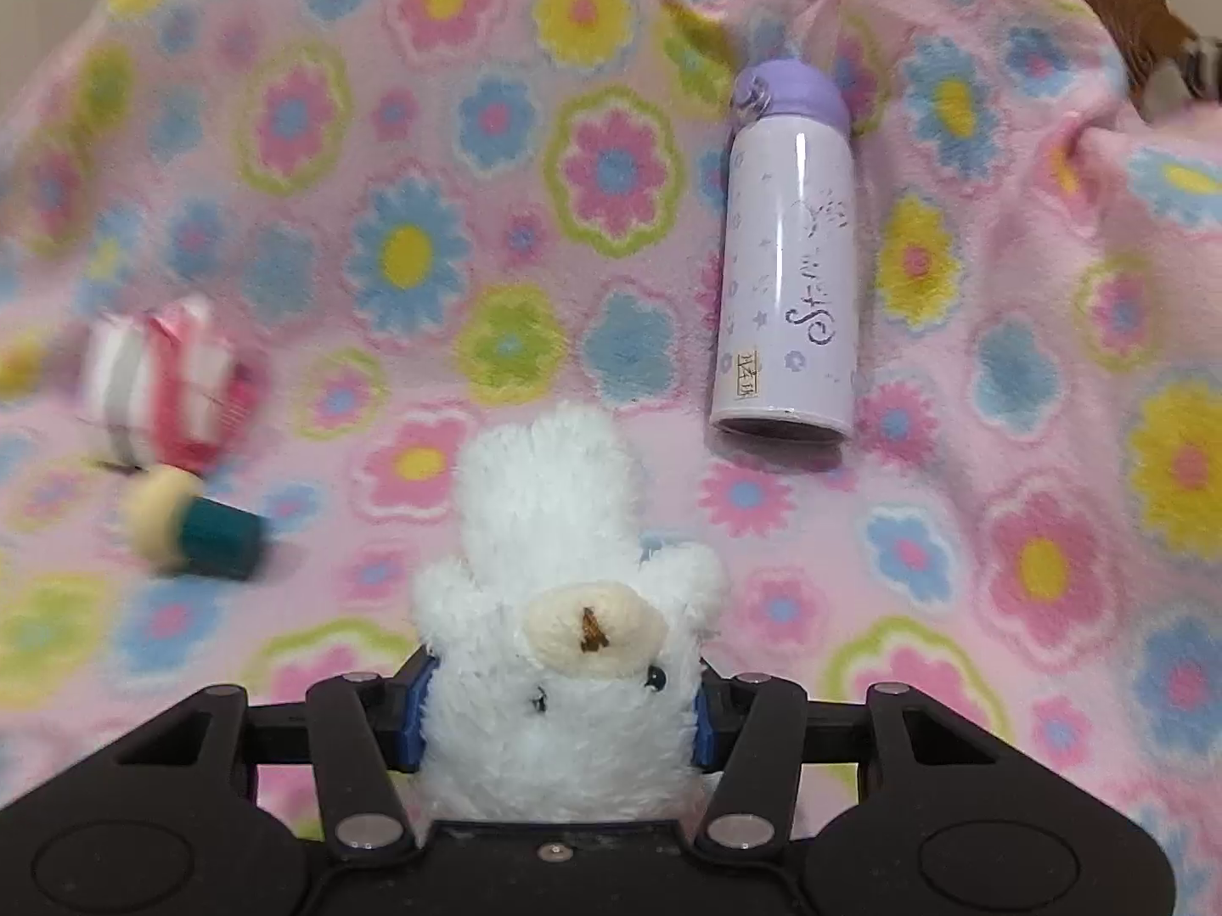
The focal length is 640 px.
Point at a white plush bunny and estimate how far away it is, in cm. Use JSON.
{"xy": [559, 707], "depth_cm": 9.6}
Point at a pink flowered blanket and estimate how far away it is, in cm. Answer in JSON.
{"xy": [446, 167], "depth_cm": 26.8}
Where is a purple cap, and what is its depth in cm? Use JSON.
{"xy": [785, 87], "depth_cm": 24.6}
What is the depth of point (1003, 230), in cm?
21.3
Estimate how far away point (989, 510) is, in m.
0.207
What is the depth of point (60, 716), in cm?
15.7
